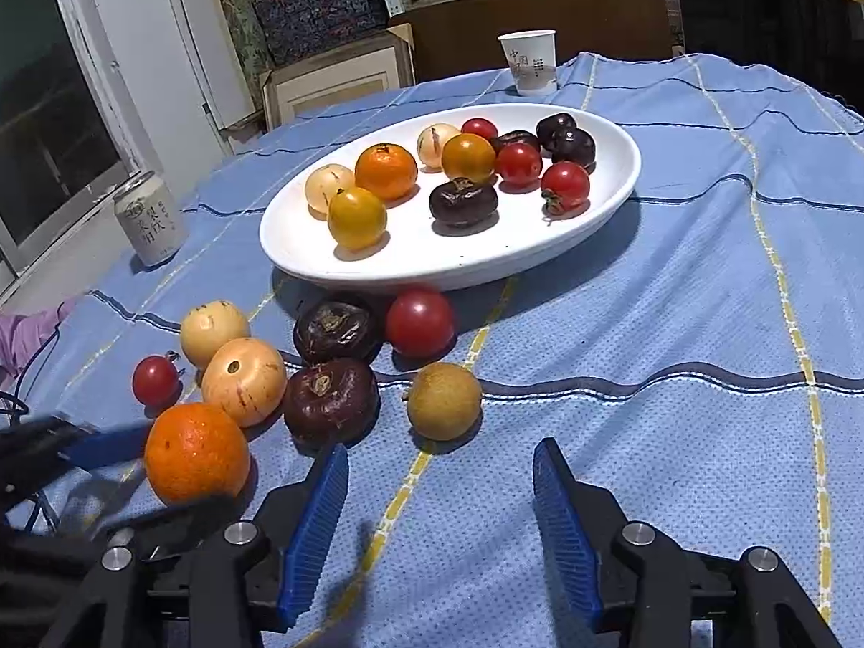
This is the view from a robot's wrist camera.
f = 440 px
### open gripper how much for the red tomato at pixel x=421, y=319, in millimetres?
30 millimetres.

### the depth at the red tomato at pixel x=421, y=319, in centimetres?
19.0 centimetres.

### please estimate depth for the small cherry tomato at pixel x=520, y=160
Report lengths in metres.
0.271 metres.

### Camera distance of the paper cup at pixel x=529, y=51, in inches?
17.8 inches.

